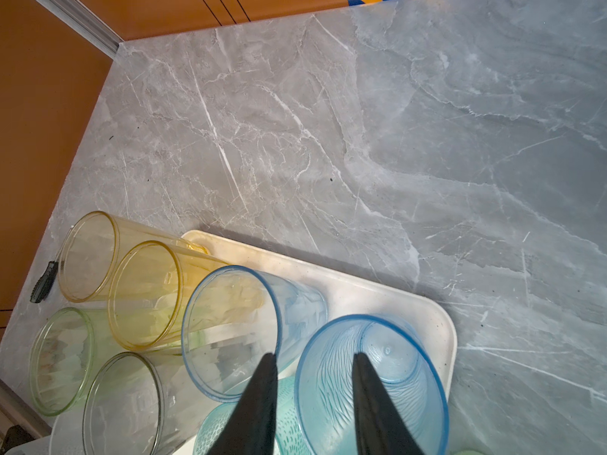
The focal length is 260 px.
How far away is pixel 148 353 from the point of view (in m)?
0.214

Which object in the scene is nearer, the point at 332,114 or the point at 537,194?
the point at 537,194

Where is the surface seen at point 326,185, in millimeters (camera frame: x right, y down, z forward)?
(31, -52, 335)

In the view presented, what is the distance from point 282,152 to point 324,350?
0.281 meters

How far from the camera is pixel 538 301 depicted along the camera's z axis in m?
0.225

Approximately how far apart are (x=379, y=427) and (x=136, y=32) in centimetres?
84.7

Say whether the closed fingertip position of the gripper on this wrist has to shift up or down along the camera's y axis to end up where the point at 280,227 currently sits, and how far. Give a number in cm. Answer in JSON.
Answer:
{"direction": "up", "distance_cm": 4.8}

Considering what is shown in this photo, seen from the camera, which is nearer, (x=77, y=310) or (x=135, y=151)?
(x=77, y=310)

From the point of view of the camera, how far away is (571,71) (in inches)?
9.80

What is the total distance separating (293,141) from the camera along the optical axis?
0.371 metres

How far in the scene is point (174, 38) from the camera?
549 mm

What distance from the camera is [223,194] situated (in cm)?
40.2

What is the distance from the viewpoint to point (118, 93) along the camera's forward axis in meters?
0.586

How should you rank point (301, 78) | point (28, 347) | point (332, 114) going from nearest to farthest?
point (332, 114) < point (301, 78) < point (28, 347)

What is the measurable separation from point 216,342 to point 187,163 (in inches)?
12.82

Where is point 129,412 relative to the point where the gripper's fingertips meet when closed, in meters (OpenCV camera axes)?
(-0.148, 0.096, 0.129)

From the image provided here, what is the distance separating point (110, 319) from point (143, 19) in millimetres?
641

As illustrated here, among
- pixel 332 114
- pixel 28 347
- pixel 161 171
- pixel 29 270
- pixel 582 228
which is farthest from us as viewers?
pixel 29 270

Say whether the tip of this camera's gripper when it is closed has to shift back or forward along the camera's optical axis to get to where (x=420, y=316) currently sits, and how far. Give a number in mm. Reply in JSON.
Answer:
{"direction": "forward", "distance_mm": 161}

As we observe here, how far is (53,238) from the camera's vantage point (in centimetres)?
56.2

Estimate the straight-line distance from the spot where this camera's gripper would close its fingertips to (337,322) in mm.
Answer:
60

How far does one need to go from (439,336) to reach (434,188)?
0.147m

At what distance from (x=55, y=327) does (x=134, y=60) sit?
1.867ft

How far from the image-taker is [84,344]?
0.244 metres

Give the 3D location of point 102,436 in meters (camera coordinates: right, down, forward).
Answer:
(-0.158, 0.155, 0.217)

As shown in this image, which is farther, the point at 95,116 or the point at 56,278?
the point at 95,116

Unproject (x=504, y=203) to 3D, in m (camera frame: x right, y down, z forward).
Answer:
(0.207, -0.024, 0.250)
